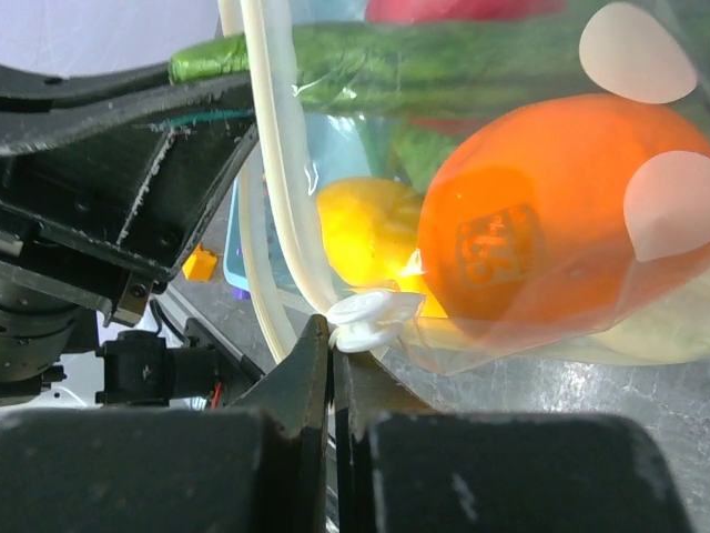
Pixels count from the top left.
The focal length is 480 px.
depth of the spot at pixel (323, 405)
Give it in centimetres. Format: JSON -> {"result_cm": 8.4}
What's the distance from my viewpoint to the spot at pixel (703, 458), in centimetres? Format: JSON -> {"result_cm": 24.3}
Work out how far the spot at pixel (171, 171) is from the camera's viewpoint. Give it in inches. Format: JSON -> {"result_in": 6.3}
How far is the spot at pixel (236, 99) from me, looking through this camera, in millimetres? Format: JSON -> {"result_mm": 146}
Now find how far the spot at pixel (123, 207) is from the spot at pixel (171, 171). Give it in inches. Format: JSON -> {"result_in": 0.9}
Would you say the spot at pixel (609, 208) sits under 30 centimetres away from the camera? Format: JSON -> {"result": true}
